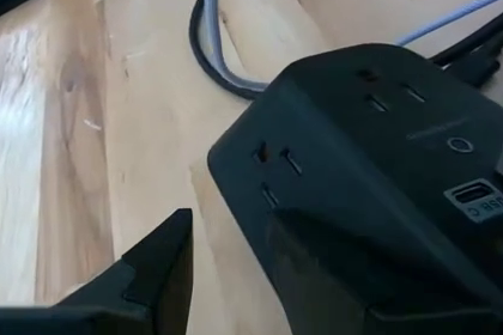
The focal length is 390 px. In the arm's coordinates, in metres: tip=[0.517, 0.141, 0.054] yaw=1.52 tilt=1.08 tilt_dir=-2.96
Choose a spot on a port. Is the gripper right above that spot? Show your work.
Port: pixel (474, 190)
Spot straight below the gripper: (279, 288)
Gap right in the picture ~ 0.057 m
Gap up in the picture ~ -0.006 m (measured in the arm's xy plane; from this camera angle, the point appears above the landing spot)
Picture right, in the arm's axes = (cos(yaw), sin(yaw)) = (cos(1.52), sin(1.52)) = (0.051, 0.999)
Picture up, in the arm's axes = (-sin(yaw), cos(yaw)) = (-0.999, 0.051)
Move = gap right * picture right + gap up * picture up = 0.057 * (0.051, 0.999) + (-0.006) * (-0.999, 0.051) = (0.009, 0.057) m
Goal = tip + move = (0.517, 0.141) + (0.009, 0.057) = (0.526, 0.198) m
Distance to move = sqrt(0.009**2 + 0.057**2) = 0.058 m
Lined up (within 0.02 m)? 0.058 >= 0.02, so no
